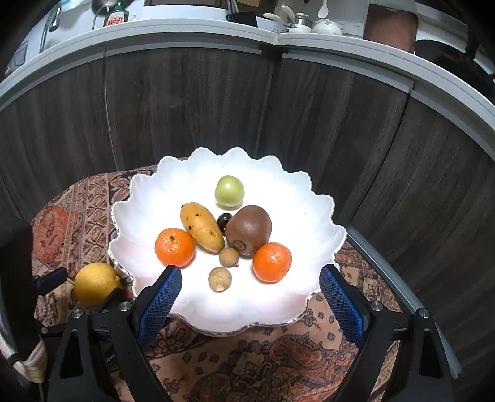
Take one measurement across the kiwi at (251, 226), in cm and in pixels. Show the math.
Physical span: about 5.8 cm
Edges: (232, 247), (266, 212)
Span in pixels = sqrt((266 - 232)^2 + (247 - 212)^2) = 49 px
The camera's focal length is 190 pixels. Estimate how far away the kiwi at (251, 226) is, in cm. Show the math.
Distance from the camera = focal length * physical span / span in pixels = 190 * 5.8 / 49 = 22.5 cm
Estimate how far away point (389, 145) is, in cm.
26.2
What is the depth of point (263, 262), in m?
0.20
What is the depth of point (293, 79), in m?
0.39
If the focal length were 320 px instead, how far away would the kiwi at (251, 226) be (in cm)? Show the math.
Distance from the camera = focal length * physical span / span in pixels = 320 * 5.8 / 49 = 37.9 cm
